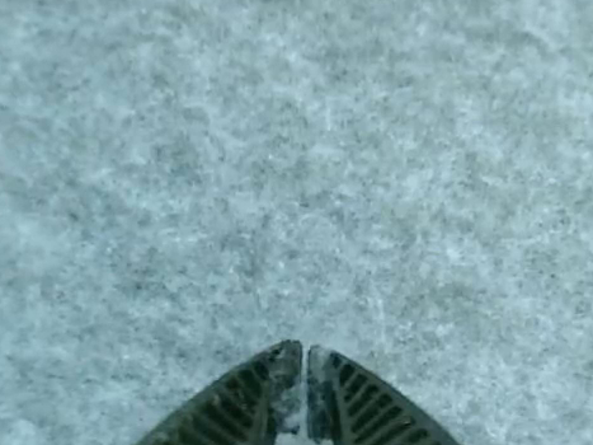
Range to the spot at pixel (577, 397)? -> 129 mm.
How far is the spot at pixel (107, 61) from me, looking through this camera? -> 150 mm.
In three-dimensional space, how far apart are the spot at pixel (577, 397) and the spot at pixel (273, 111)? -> 101 mm.
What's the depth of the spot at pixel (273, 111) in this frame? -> 145 mm.
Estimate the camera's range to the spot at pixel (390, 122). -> 143 mm.
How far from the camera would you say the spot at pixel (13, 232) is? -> 143 mm.
